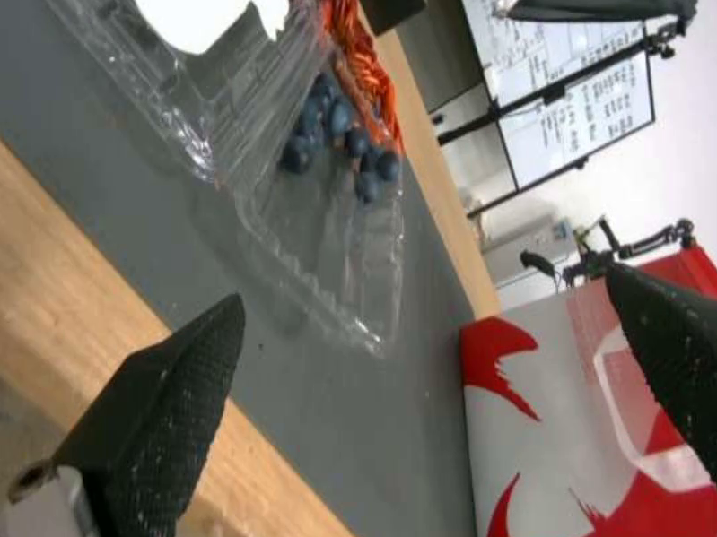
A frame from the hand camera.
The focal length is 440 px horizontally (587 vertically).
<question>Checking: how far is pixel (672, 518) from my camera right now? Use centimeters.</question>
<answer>approx. 34.3cm</answer>
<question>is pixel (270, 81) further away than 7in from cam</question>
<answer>yes</answer>
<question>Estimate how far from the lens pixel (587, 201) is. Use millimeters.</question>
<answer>approx. 2917mm</answer>
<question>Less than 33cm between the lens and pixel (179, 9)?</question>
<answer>yes</answer>
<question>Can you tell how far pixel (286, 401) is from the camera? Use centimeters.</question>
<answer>approx. 22.7cm</answer>
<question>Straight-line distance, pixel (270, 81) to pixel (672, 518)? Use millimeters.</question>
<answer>approx. 399mm</answer>
